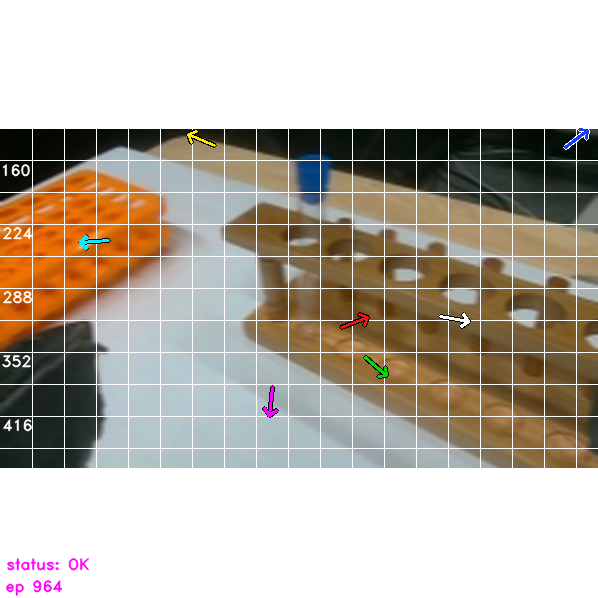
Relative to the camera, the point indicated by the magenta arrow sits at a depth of 0.285 metres.
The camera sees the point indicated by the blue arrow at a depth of 1.949 metres.
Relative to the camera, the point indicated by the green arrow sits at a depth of 0.280 metres.
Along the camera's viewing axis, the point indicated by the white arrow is 0.211 metres out.
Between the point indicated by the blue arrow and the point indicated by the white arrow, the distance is 2.118 metres.
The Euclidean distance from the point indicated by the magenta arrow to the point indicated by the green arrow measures 0.069 metres.
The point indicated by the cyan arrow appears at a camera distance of 0.367 metres.
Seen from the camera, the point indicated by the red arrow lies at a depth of 0.319 metres.
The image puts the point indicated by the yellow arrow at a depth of 1.583 metres.
